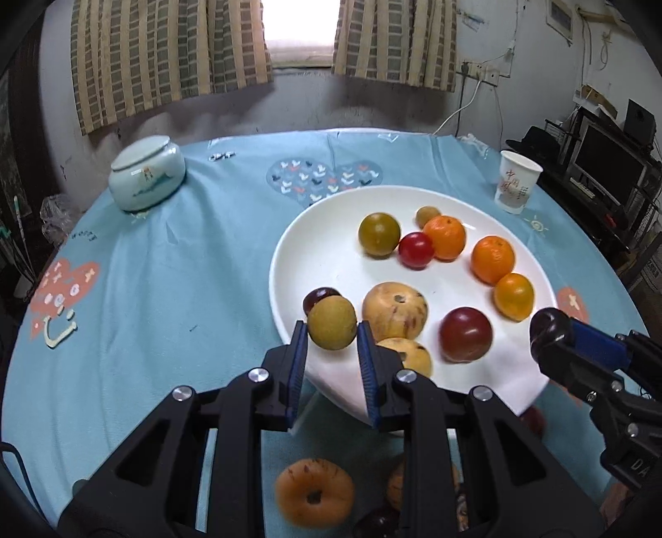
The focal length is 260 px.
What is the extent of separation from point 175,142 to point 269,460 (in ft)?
3.62

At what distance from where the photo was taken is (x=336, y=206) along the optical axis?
0.25 meters

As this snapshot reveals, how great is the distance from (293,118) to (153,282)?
86.5 cm

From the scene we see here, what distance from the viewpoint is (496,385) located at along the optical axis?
0.463 feet

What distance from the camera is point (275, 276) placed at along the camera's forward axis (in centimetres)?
17.7

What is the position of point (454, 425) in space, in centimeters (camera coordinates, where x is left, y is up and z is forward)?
(-4.0, -5.2, 6.2)

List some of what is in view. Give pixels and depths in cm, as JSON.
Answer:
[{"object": "paper cup", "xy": [517, 182], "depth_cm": 28.0}, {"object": "dark red plum", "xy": [465, 333], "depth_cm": 14.3}, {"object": "large white plate", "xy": [314, 248], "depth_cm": 22.6}, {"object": "lidded pale-green jar", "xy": [146, 173], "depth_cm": 27.1}, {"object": "small yellow-green fruit", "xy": [331, 320], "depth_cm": 11.3}]

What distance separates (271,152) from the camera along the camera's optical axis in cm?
39.3

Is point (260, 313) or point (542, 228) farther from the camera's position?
point (542, 228)

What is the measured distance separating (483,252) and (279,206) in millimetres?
229

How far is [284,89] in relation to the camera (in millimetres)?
770

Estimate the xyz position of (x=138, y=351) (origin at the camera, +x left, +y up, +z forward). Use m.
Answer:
(0.159, -0.074, 0.157)

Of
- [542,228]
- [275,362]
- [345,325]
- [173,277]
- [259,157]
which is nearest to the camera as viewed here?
[275,362]

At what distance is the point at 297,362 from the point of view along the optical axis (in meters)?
0.09

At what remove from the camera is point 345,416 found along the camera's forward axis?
140 mm

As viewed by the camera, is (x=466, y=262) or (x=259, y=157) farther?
(x=259, y=157)

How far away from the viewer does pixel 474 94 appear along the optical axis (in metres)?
0.80

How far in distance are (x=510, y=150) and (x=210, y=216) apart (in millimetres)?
1385
